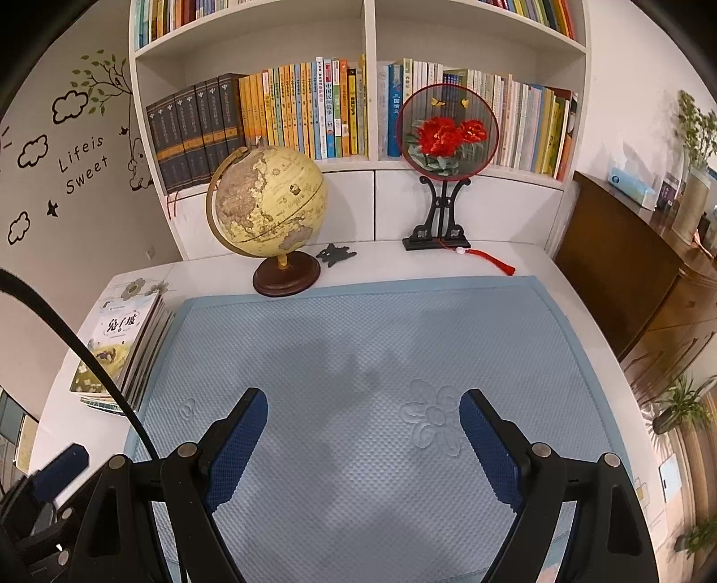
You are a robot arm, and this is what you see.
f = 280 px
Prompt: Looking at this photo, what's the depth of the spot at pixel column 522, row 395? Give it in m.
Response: 0.328 m.

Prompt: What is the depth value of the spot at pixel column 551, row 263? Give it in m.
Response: 0.558 m.

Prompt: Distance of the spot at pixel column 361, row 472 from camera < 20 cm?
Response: No.

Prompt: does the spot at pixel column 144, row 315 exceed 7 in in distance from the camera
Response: Yes.

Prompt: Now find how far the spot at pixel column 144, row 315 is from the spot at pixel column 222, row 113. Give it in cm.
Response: 41.2 cm.

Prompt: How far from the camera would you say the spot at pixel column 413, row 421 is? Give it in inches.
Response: 12.4 in.

